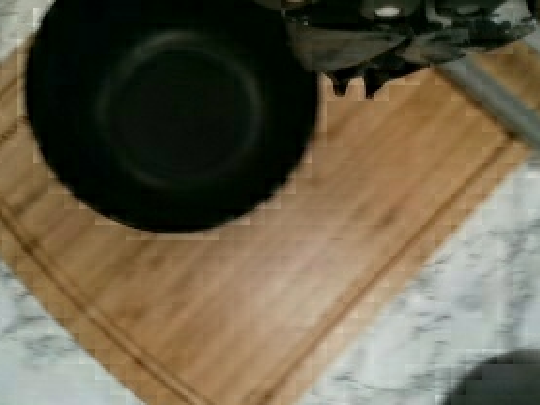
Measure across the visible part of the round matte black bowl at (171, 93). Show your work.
Real size ≈ 16.4 cm
Edges: (35, 40), (296, 163)
Size in the image = √((296 - 35)² + (163 - 40)²) = 289 px
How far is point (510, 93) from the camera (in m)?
0.395
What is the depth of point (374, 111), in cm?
40.6
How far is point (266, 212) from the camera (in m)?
0.396
